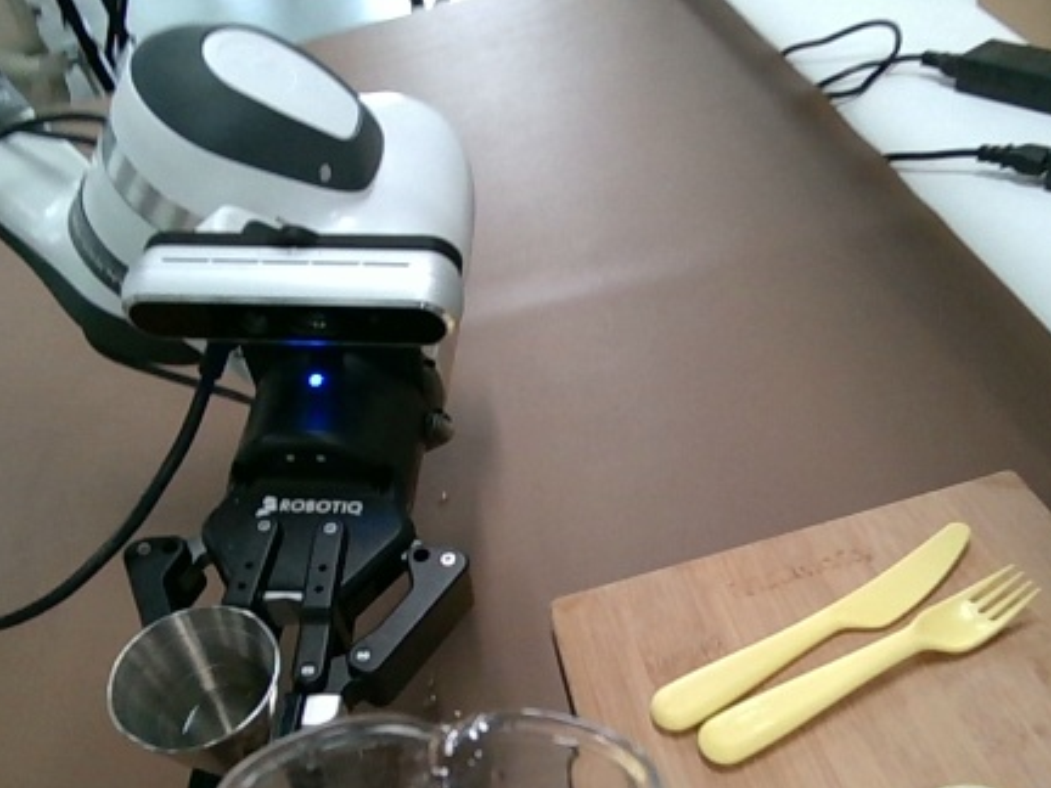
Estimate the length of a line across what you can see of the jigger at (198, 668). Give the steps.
Actual size ≈ 4.4 cm
Opposite edges: (176, 759), (214, 606)
Size in the image = √((214 − 176)² + (759 − 606)²) = 158 px
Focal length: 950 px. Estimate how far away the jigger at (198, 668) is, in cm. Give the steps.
Depth = focal length × actual size / size in the image = 950 × 4.4 / 158 = 26.5 cm
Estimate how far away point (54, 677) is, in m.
0.512
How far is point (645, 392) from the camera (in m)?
0.586
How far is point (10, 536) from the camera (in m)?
0.608
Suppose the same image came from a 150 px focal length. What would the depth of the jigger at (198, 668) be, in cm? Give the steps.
Depth = focal length × actual size / size in the image = 150 × 4.4 / 158 = 4.2 cm
